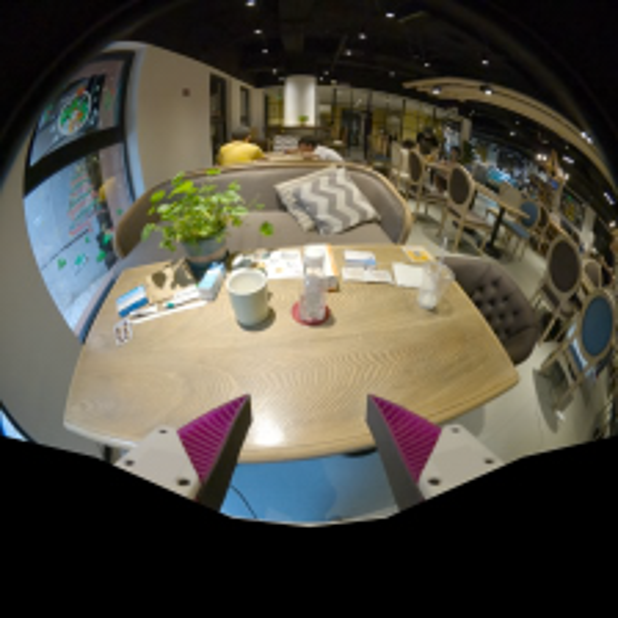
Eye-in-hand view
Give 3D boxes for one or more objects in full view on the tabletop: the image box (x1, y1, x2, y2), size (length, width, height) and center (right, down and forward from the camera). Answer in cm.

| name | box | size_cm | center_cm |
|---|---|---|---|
| white ceramic mug | [226, 268, 268, 326] | [9.2, 8.8, 9.5] | [-13.3, -2.3, 52.3] |

